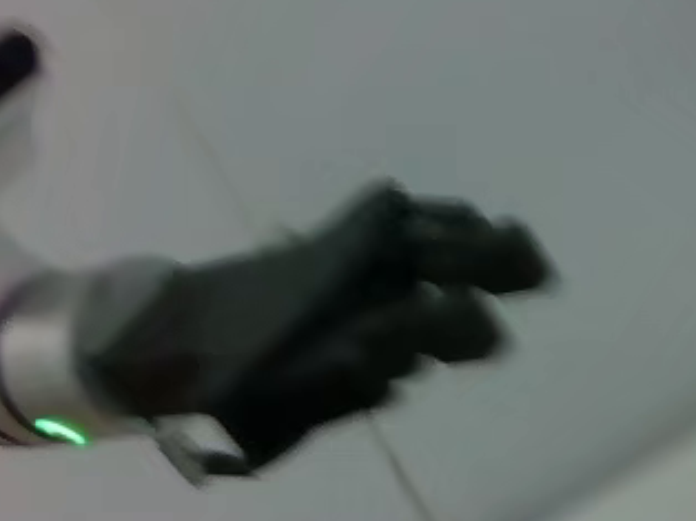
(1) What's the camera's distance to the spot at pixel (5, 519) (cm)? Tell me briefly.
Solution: 81.2 centimeters or so.
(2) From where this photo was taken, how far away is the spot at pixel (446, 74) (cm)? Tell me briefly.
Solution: I'd say 81.4 centimeters.
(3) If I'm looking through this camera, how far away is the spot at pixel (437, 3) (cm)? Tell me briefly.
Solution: It's roughly 80.9 centimeters from the lens.
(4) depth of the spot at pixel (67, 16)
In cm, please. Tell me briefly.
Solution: Its depth is about 79.2 centimeters.
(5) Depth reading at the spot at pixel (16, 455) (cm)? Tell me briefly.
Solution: Its depth is about 80.9 centimeters.
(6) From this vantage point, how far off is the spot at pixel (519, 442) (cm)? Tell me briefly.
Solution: Roughly 83.9 centimeters from the viewpoint.
